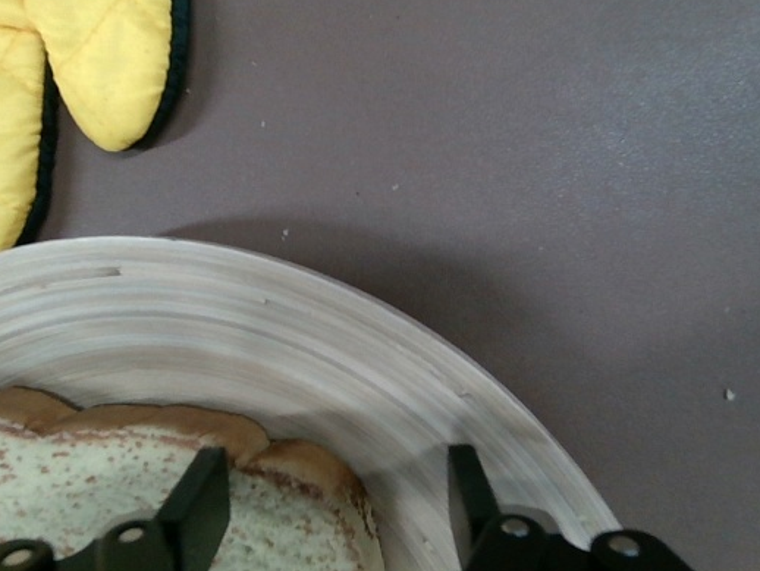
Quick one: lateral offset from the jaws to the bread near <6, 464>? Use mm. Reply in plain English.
To be in line with the bread near <6, 464>, the fingertips should slide 95 millimetres left.
